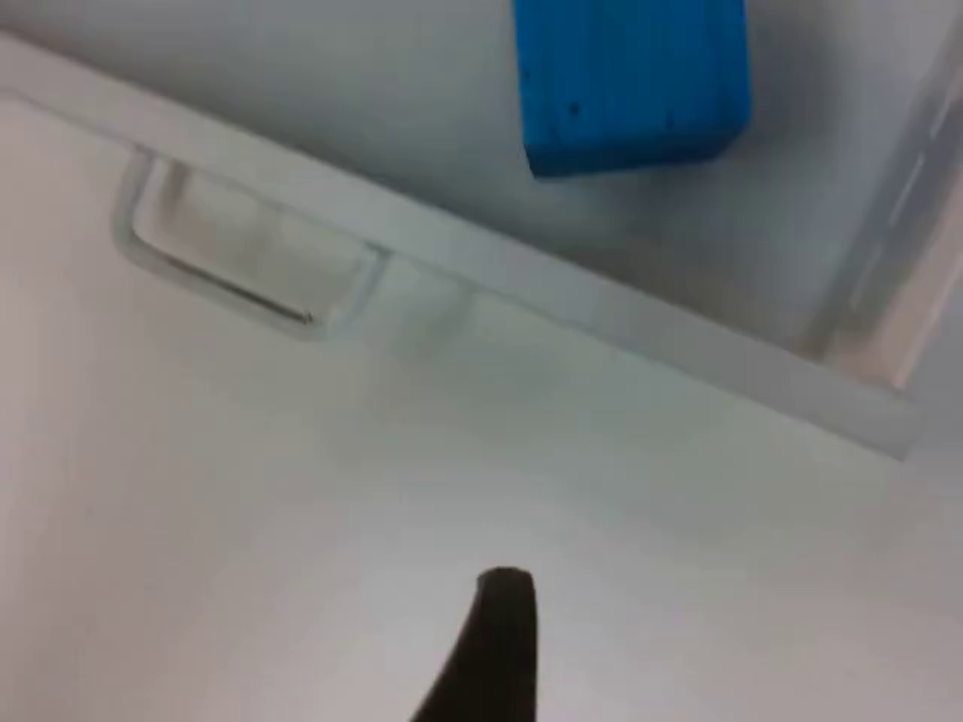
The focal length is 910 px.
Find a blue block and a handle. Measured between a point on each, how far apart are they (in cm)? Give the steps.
Blue block: pixel (629, 83), depth ≈ 20.7 cm
Handle: pixel (139, 251), depth ≈ 27.2 cm
Offset across the image ≈ 13.7 cm
Depth offset = 27.2 - 20.7 = 6.5 cm
Straight-line distance = sqrt(offset across the image^2 + depth offset^2) = sqrt(13.7^2 + 6.5^2) = 15.2 cm
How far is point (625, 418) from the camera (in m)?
0.260
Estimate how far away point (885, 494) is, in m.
0.253
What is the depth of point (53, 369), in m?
0.272
